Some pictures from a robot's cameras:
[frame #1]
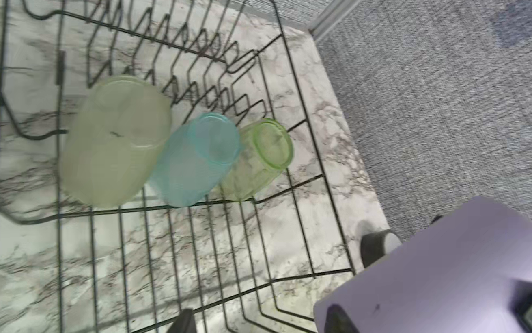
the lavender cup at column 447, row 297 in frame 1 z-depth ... 14.1 centimetres.
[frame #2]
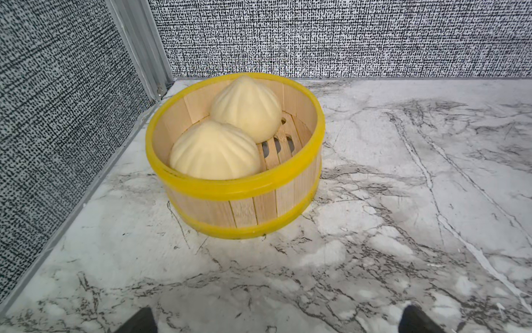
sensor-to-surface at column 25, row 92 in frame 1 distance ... 27.8 centimetres.
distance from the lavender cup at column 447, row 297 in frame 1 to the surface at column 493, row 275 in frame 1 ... 2.5 centimetres.
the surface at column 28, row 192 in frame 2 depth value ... 27.9 centimetres.
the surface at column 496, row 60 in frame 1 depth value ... 54.5 centimetres.
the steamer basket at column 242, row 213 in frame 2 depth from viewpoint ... 19.5 centimetres.
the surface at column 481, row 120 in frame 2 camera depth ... 29.8 centimetres.
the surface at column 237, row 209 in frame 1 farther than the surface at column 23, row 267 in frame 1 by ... 16.6 centimetres.
